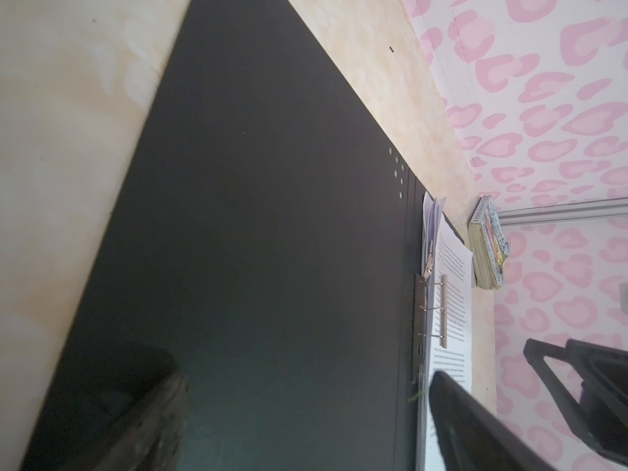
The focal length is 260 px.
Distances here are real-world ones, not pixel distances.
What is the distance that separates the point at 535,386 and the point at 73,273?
0.876 m

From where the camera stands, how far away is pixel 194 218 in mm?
106

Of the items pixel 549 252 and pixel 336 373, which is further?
pixel 549 252

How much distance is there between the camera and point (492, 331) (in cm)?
65.3

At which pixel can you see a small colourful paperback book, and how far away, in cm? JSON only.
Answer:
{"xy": [489, 245], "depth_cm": 52.7}

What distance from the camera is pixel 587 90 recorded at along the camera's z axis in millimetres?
424

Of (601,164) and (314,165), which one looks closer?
(314,165)

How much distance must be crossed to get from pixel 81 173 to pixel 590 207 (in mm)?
943

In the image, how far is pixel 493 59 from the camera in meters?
0.400

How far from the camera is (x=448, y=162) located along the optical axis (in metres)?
0.433

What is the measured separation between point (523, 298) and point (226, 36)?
2.819 feet

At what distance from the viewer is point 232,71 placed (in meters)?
0.125

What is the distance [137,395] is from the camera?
8.7 cm

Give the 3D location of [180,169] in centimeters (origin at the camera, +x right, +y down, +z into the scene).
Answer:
(-5.3, -2.4, 10.3)

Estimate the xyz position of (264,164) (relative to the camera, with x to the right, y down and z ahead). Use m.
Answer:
(-0.026, -0.034, 0.136)

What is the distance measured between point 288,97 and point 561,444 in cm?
85.4

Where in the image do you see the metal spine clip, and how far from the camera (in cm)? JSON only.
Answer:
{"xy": [434, 305], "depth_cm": 30.5}

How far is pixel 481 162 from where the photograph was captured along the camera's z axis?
600 mm

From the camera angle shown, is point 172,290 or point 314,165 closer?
point 172,290
